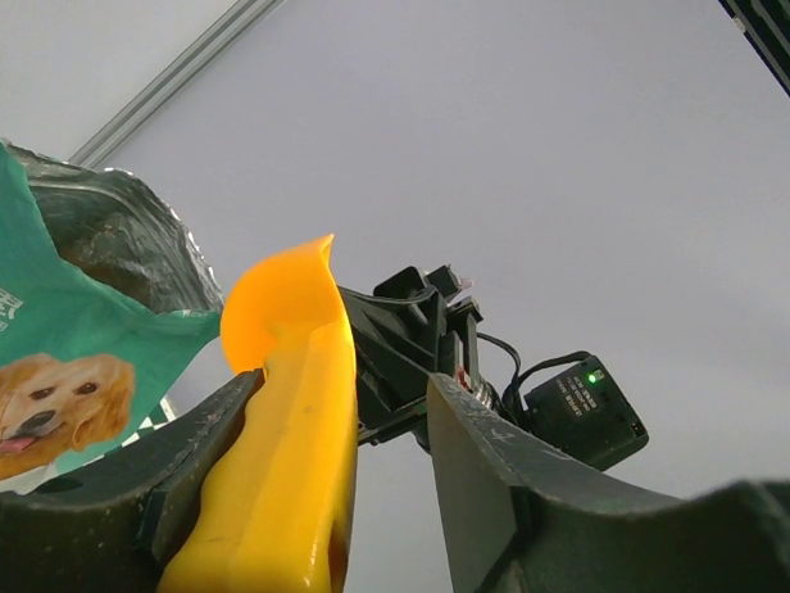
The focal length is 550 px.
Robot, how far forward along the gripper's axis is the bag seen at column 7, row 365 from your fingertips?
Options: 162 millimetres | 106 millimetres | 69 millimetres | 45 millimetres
106 millimetres

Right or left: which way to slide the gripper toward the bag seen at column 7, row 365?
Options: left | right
left

